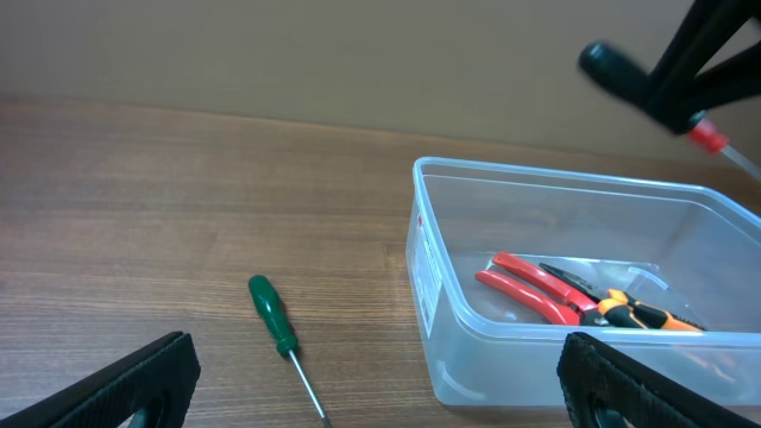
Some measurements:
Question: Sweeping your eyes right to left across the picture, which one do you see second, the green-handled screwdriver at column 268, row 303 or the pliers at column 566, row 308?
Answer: the green-handled screwdriver

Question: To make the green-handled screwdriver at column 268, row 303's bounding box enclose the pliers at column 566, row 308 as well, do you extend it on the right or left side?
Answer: right

